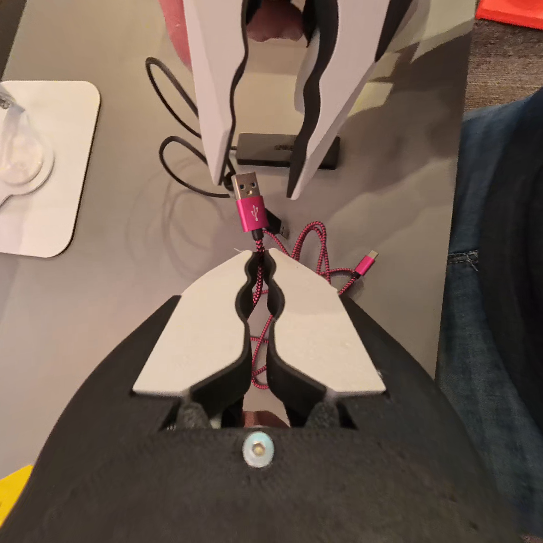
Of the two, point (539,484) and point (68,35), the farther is point (68,35).
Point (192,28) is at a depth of 9.3 centimeters.
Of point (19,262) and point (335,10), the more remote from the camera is point (19,262).
